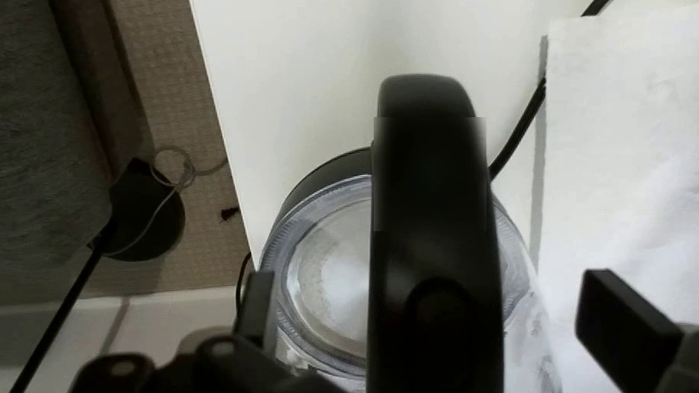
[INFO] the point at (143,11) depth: 111.4 cm
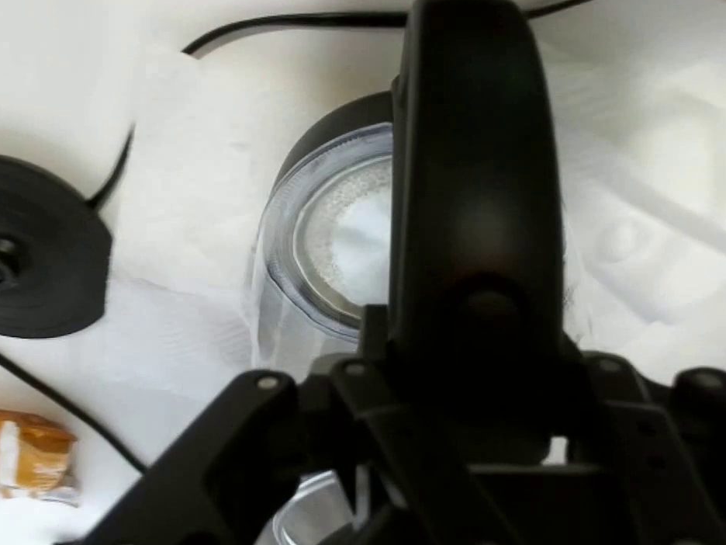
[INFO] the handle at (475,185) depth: 13.3 cm
